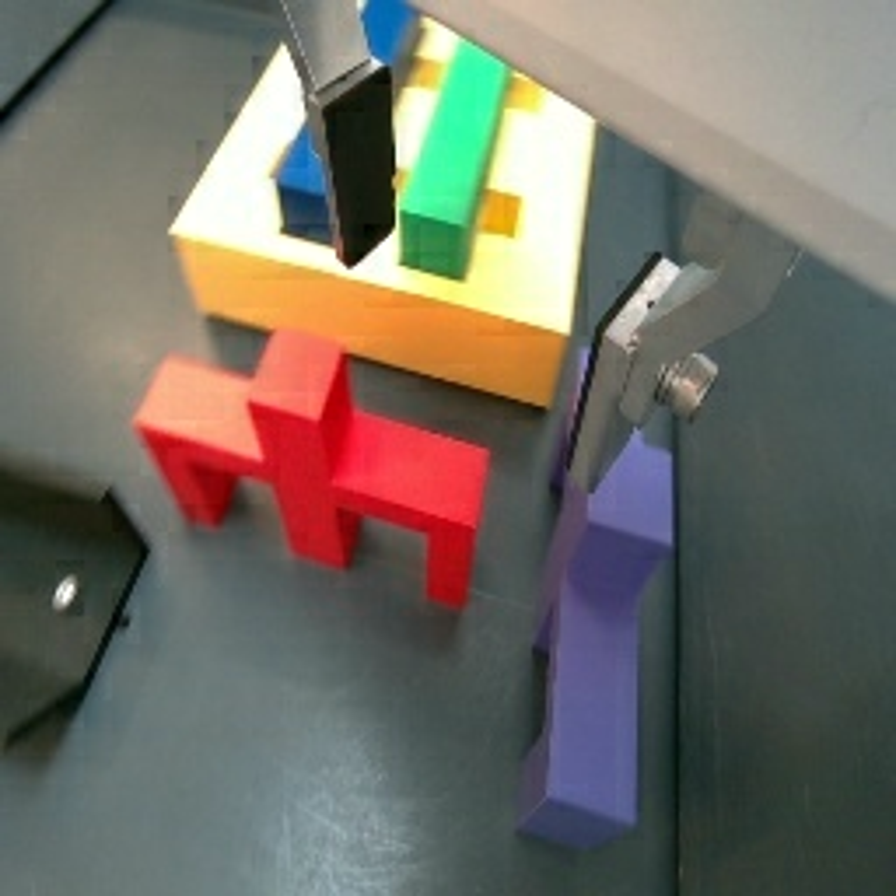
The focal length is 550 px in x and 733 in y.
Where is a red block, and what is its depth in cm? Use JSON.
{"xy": [295, 428], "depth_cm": 21.1}
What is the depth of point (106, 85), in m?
0.464
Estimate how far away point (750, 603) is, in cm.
24.9
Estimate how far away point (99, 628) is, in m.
0.261
